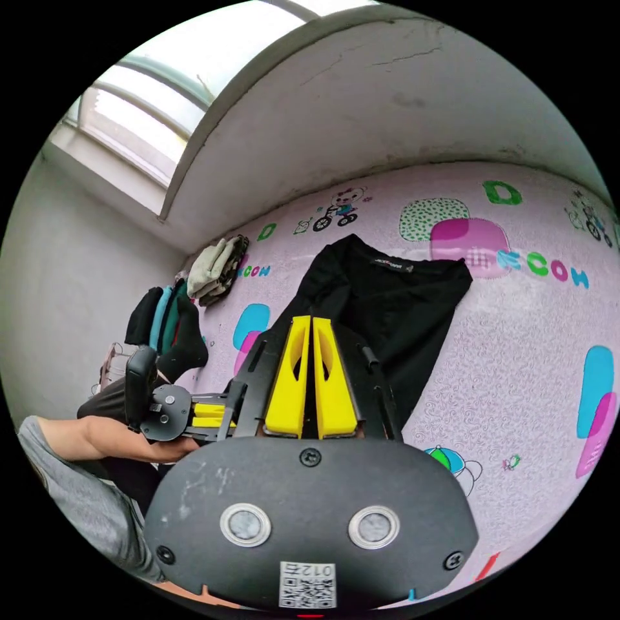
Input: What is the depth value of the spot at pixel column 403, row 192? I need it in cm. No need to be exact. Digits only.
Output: 29
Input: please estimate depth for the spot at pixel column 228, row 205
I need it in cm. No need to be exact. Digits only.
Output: 67
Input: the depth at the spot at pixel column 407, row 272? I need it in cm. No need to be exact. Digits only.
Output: 22
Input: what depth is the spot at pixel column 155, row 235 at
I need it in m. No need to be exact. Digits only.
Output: 1.13
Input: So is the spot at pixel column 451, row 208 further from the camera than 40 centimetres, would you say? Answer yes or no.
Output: no
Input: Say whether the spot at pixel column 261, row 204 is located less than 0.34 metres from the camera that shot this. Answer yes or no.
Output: no
